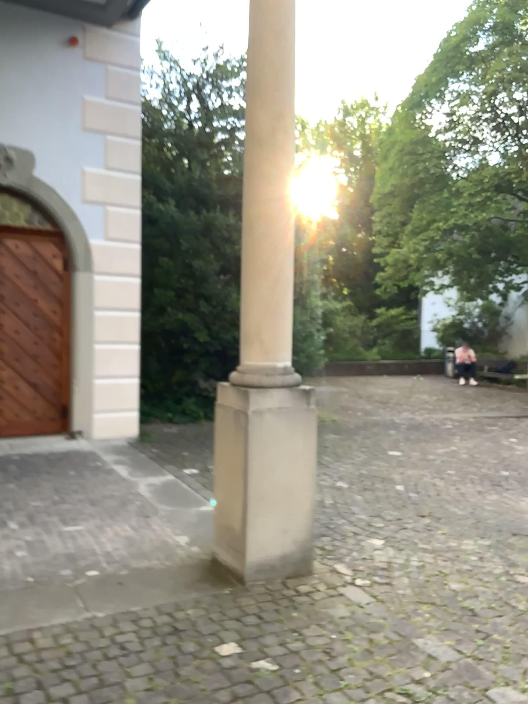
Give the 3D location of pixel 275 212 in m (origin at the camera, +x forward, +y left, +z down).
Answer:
(3.02, -0.06, -0.68)

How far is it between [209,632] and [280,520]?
2.44 feet

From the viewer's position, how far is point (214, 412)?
10.3ft

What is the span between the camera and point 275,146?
9.86ft

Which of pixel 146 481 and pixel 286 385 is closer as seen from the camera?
pixel 286 385

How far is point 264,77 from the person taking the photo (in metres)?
3.02

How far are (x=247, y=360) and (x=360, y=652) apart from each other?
4.71 feet

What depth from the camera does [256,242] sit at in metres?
3.03

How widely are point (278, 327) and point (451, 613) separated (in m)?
1.61

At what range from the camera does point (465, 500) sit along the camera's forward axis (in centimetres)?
477

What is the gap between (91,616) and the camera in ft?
8.36

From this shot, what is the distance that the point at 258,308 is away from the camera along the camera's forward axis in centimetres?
304

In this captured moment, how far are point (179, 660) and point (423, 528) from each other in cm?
229

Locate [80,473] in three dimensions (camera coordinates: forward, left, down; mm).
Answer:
(4676, 1444, 1016)

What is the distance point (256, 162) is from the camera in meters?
3.03

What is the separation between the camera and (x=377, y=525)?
13.2 feet

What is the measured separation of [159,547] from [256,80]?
2.58 m

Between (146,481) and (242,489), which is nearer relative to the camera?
(242,489)

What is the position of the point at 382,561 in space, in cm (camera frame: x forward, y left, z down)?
(339, -68, 124)

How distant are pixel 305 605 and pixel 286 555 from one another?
1.21 ft
